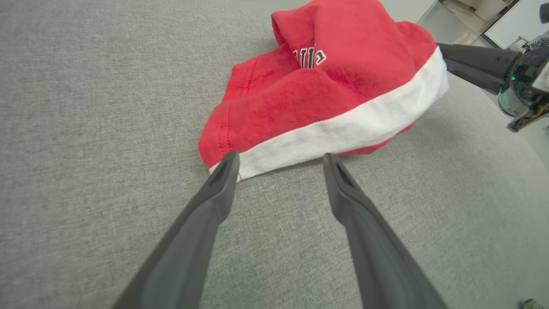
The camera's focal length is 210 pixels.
Can you tell how far point (86, 180) is from the camera? Use a full sentence.
Relative to the camera, point (86, 180) sits at a depth of 111 millimeters.
Measure the straight-line distance from point (89, 261) to point (470, 196). Use a full sentence.
The estimated distance from point (470, 196) to point (89, 261) is 331 millimeters.
Give the pixel coordinates of the garment. It may not be in the frame, in which case answer "skip".
(321, 85)
